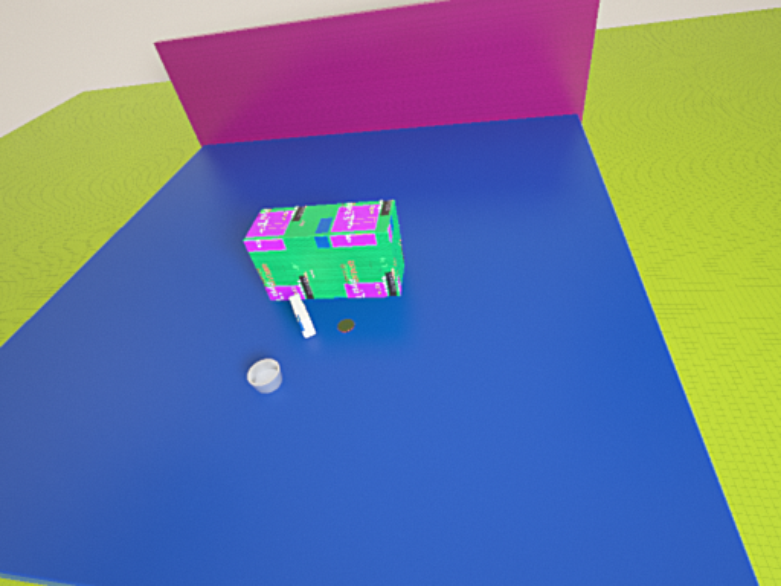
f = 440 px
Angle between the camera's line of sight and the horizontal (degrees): 42
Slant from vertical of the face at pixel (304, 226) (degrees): 90
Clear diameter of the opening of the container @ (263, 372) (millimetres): 33
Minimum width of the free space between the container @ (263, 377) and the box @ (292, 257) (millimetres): 119
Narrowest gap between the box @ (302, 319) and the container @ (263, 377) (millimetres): 54
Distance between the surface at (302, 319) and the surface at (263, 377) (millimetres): 82
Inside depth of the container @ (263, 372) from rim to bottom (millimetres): 14
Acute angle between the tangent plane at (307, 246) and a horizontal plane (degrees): 90
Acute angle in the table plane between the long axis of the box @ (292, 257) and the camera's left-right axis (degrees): 6
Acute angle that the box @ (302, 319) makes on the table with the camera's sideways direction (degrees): 66
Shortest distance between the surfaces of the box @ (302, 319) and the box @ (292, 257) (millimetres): 19
